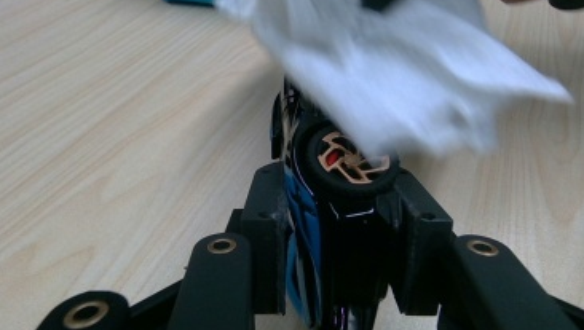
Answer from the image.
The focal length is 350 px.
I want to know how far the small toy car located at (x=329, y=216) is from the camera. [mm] Estimated at 75 mm.
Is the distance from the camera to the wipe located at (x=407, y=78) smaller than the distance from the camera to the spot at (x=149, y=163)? yes
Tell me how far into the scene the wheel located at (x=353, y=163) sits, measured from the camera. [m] Roughly 0.080 m.
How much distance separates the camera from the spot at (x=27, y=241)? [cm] I'd estimate 14.0 cm.
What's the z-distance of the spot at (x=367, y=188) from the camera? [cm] Roughly 7.6 cm from the viewpoint.
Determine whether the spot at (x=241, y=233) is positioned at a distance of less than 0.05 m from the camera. no
